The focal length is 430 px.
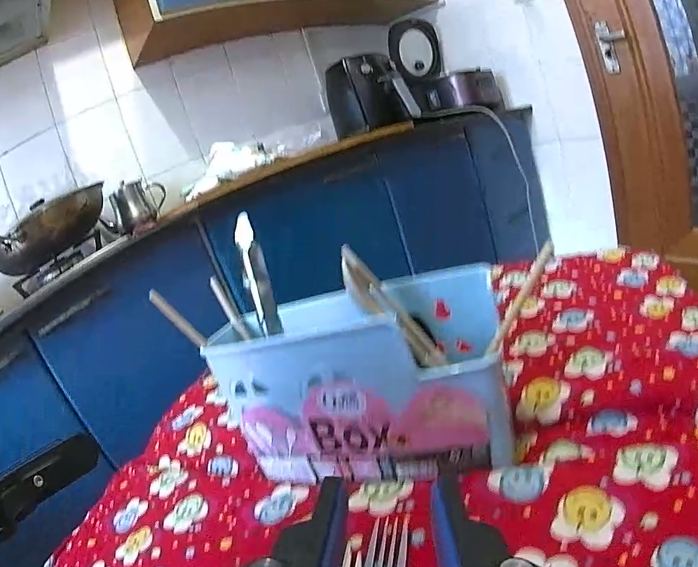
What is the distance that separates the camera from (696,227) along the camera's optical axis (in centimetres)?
108.4

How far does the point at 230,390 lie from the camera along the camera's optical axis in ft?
0.92

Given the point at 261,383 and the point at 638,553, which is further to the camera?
the point at 261,383

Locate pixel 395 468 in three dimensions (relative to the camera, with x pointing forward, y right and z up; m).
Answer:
(0.250, 0.029, -0.115)

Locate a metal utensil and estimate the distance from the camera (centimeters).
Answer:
(259, 279), 31.3 centimeters

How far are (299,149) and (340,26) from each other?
29.60 inches

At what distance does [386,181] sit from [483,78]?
2.230ft

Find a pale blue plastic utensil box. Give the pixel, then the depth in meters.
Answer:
[371, 378], 0.233 meters

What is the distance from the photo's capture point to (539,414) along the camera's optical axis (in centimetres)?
26.8

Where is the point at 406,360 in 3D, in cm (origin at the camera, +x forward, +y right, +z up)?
(22.4, 3.0, -4.1)

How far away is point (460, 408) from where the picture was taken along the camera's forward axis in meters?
0.23

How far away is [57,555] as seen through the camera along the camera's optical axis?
270 millimetres

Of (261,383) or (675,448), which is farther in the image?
(261,383)

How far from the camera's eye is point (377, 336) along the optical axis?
0.22m

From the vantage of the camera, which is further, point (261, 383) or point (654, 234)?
point (654, 234)

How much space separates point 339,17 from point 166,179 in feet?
2.87

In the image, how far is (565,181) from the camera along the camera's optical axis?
4.731 feet

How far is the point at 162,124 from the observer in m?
1.20

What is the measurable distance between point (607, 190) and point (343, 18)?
1.16 meters
